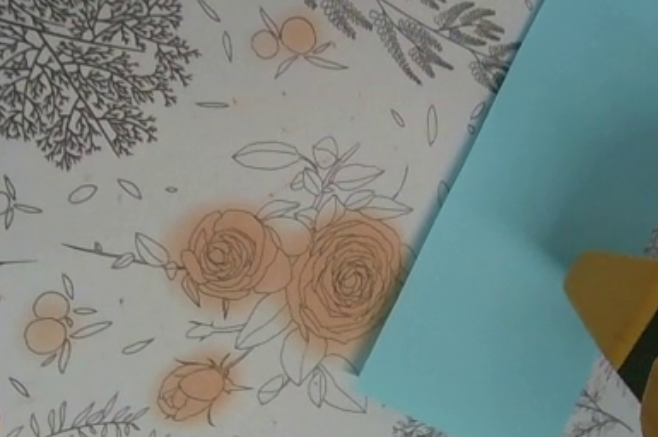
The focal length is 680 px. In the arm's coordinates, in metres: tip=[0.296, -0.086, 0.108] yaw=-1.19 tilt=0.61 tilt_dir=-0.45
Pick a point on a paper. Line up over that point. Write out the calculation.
Paper: pixel (558, 226)
Where the gripper would land: (146, 255)
Offset right in the picture: about 0.153 m
Offset up in the picture: about -0.006 m (measured in the arm's xy plane; from this camera angle, the point appears above the landing spot)
Picture right, in the arm's axes = (cos(yaw), sin(yaw)) = (cos(-1.19), sin(-1.19)) = (0.372, -0.928)
Picture up, in the arm's axes = (-sin(yaw), cos(yaw)) = (0.928, 0.372)
Move = offset right * picture right + offset up * picture up = 0.153 * (0.372, -0.928) + (-0.006) * (0.928, 0.372) = (0.051, -0.144) m
New position = tip + move = (0.296, -0.086) + (0.051, -0.144) = (0.347, -0.230) m
Distance to move = sqrt(0.051^2 + (-0.144)^2) = 0.153 m
Lined up to begin with (within 0.02 m)? 0.153 >= 0.02, so no
